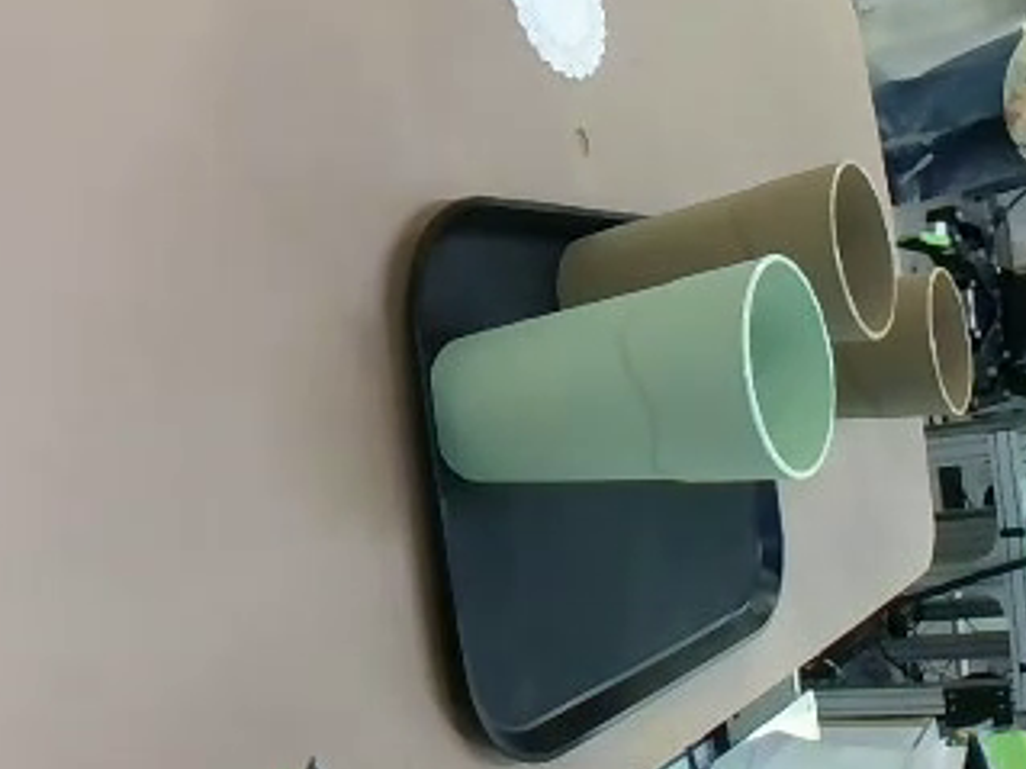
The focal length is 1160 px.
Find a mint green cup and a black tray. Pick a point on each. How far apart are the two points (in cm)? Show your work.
Mint green cup: pixel (693, 378), depth ≈ 42.0 cm
Black tray: pixel (593, 593), depth ≈ 59.0 cm
Gap in the image plane ≈ 12.2 cm
Depth gap = 59.0 - 42.0 = 17.0 cm
Total distance = √(gap in the image plane² + depth gap²) = √(12.2² + 17.0²) = 20.9 cm
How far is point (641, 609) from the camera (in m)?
0.629
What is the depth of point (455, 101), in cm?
54.8
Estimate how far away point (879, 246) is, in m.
0.573
